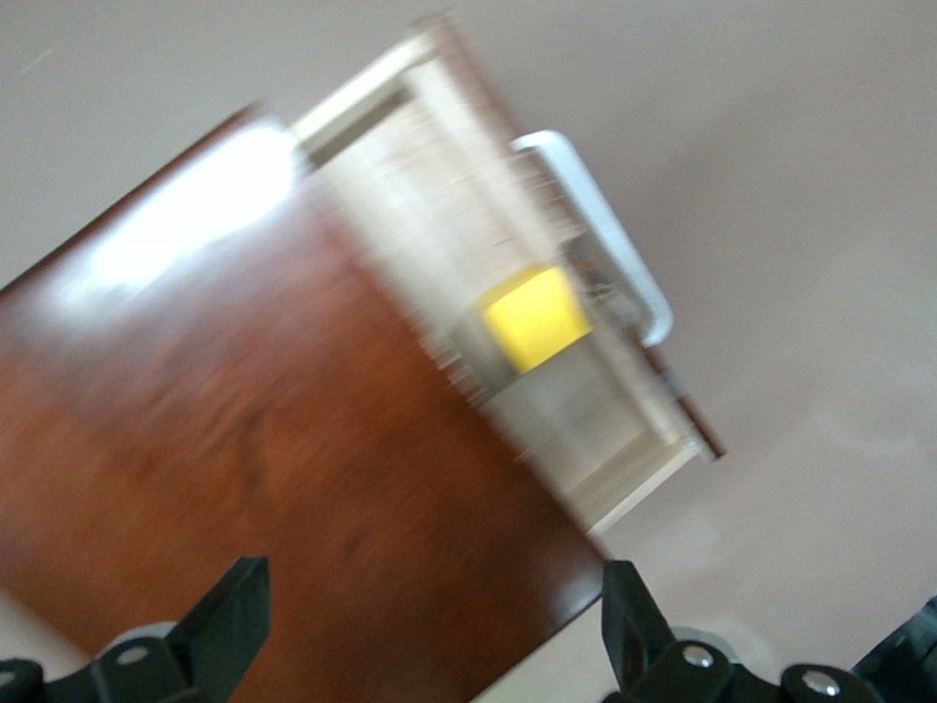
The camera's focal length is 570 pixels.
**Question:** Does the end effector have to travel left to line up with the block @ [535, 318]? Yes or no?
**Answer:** No

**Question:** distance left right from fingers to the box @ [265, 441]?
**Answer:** Left: 9.8 cm

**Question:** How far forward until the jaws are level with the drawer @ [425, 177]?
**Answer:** Around 22.3 cm

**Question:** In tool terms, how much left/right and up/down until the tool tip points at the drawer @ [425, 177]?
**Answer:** Left: 2.1 cm, then up: 16.1 cm

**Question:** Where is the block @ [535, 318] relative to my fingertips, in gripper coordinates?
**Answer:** Right: 4.9 cm, then up: 7.0 cm, then forward: 20.1 cm

